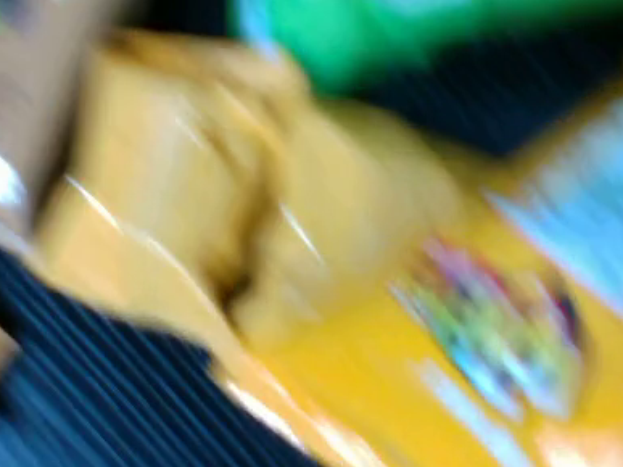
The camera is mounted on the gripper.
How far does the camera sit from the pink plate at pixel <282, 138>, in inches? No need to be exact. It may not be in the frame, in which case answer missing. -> missing
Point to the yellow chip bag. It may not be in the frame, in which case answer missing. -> <527, 377>
